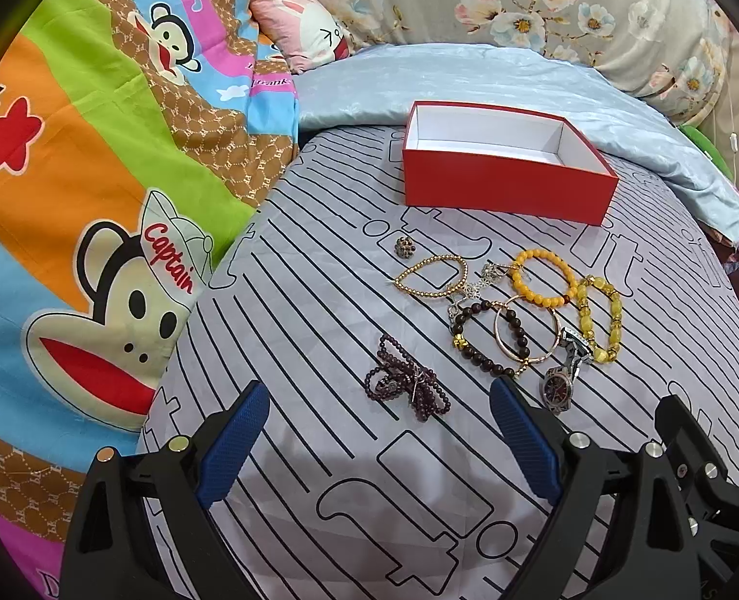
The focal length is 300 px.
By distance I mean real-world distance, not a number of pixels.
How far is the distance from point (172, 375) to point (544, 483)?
263 mm

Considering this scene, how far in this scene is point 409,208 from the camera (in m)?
0.300

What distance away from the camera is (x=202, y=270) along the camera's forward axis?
0.294m

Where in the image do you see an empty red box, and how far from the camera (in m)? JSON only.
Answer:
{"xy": [507, 188], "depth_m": 0.254}

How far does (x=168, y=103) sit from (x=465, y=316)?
17.05 inches

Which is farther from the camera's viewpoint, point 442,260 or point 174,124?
point 174,124

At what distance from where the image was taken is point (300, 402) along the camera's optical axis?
19.3 centimetres

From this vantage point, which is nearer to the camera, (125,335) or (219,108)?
(125,335)

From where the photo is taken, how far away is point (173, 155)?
268 mm

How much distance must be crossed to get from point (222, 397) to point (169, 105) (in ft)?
1.213

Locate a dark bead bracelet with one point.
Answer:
[491, 338]

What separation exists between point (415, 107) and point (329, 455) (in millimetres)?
417

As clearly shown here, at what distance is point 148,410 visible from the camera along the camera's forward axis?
0.202 m

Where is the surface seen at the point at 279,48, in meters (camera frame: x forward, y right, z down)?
(0.645, -0.287, -0.776)

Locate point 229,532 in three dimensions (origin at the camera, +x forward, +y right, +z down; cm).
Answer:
(13.6, -9.3, 15.3)

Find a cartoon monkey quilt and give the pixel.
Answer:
(85, 214)

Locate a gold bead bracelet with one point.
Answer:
(431, 276)

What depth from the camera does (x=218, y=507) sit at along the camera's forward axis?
0.480 ft

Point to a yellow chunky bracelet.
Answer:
[601,319]

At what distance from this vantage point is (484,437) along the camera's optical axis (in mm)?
163

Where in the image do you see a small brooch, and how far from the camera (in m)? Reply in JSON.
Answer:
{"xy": [408, 247], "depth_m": 0.252}

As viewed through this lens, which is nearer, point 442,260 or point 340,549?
point 340,549

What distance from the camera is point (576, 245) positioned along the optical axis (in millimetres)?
241
